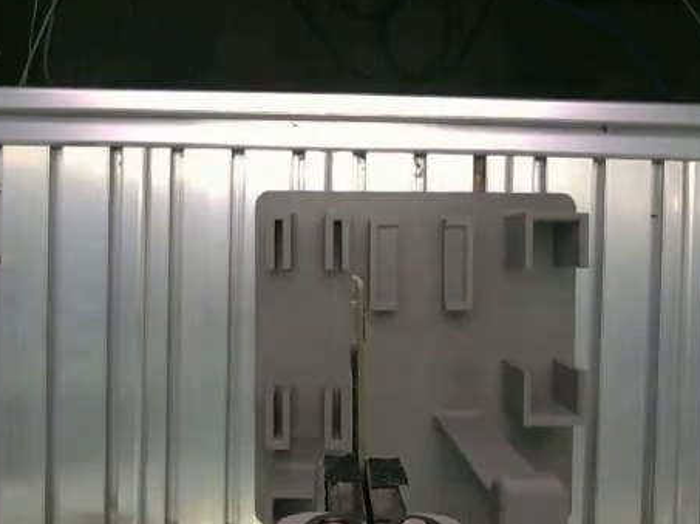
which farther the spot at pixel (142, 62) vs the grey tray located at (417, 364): The spot at pixel (142, 62)
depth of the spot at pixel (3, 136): 387 millimetres
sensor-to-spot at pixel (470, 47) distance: 1221 millimetres
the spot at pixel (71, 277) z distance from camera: 393 millimetres
